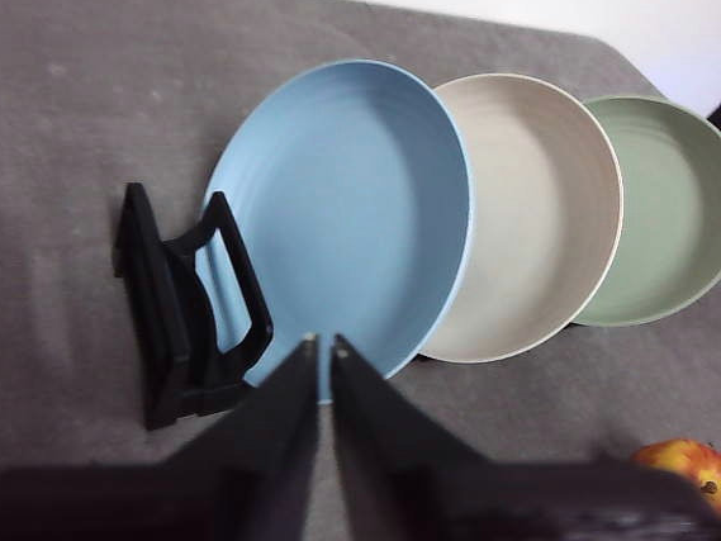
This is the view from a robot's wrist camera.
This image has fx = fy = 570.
Which direction, left or right, aligns the end effector with the blue plate at pixel column 342, row 176? Reply in plain English.
Answer: Aligning the TCP with the blue plate at pixel column 342, row 176 requires a shift to the right.
Give me the side offset to the sage-green plate at pixel column 665, row 265, measured from the fingertips. Reply in plain English.
Answer: Compared with the fingertips, the sage-green plate at pixel column 665, row 265 sits off to the side by 269 millimetres right.
How far away does the blue plate at pixel column 342, row 176 sit from the point where this was shot? Reply in plain English.
Answer: The blue plate at pixel column 342, row 176 lies at roughly 363 millimetres from the camera.
How far must the end effector move forward until its tips are level with the sage-green plate at pixel column 665, row 265? Reply in plain English.
Answer: For the fingertips to be even with the sage-green plate at pixel column 665, row 265, the arm must advance 305 millimetres.
